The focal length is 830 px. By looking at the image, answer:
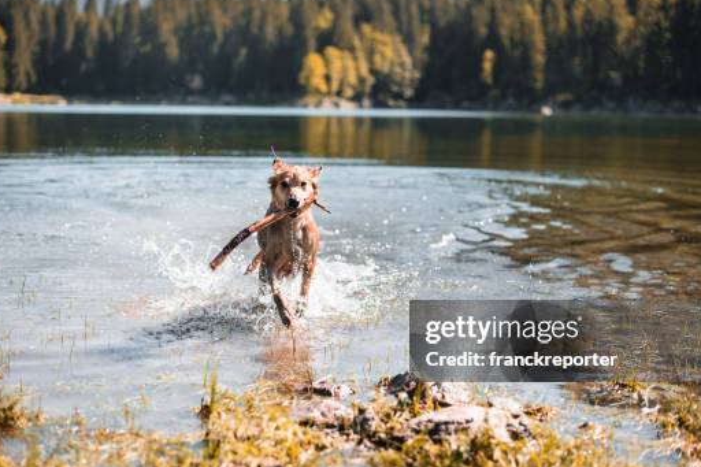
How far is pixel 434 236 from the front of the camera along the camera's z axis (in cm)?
1720

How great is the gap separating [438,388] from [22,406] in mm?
3480

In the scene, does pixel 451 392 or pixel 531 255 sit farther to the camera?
pixel 531 255

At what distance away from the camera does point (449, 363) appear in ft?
28.4

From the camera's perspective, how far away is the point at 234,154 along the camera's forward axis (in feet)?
129

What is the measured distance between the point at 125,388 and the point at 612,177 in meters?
24.9

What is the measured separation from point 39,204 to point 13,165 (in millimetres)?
11230

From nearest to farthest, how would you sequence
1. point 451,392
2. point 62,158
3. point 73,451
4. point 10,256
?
1. point 73,451
2. point 451,392
3. point 10,256
4. point 62,158

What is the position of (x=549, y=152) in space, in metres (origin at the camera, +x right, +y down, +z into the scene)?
(10.27, -4.16, 43.07)

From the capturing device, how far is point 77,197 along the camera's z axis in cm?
2194

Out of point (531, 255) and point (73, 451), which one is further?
point (531, 255)

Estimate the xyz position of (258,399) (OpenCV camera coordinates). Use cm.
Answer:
(-80, 143, 713)

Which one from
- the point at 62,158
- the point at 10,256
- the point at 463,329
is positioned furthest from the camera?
the point at 62,158

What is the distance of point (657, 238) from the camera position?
54.5 feet

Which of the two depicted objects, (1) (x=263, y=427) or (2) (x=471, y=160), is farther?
(2) (x=471, y=160)

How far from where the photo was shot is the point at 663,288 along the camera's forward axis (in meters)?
12.3

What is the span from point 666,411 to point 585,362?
1546mm

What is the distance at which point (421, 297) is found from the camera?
11.7m

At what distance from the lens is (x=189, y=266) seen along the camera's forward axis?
43.1ft

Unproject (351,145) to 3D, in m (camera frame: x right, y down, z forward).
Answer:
(0.04, -5.03, 47.76)

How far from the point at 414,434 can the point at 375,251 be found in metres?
9.34

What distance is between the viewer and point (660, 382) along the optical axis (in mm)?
8021

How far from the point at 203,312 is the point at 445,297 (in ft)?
11.3
